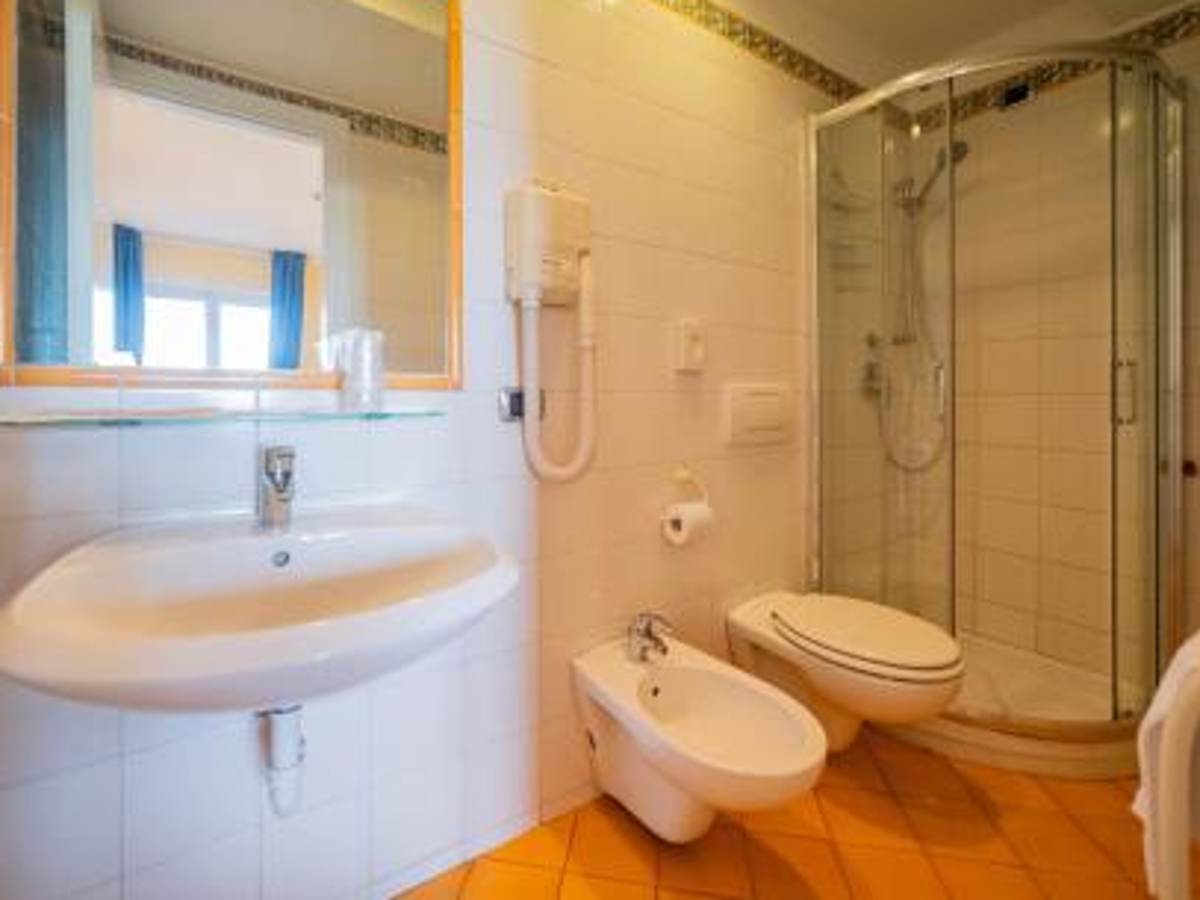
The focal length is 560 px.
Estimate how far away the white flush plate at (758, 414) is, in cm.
169.0
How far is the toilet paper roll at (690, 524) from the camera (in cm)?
145.4
